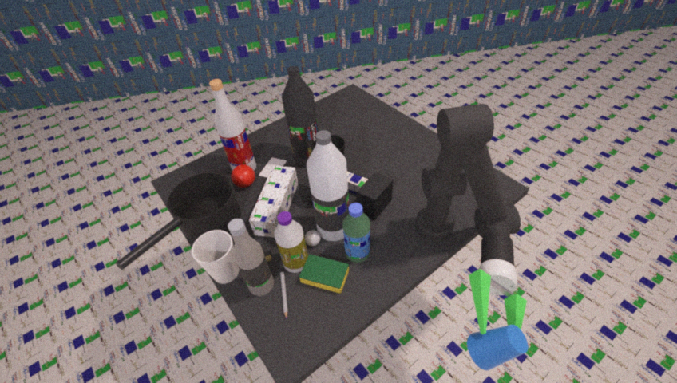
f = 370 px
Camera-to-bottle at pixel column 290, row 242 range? 80.7 centimetres
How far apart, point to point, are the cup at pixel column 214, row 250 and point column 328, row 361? 94.9 centimetres
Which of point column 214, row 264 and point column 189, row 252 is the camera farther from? Point column 189, row 252
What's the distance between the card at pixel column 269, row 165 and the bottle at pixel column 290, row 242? 42.4 centimetres
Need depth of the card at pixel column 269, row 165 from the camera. 116.5 centimetres
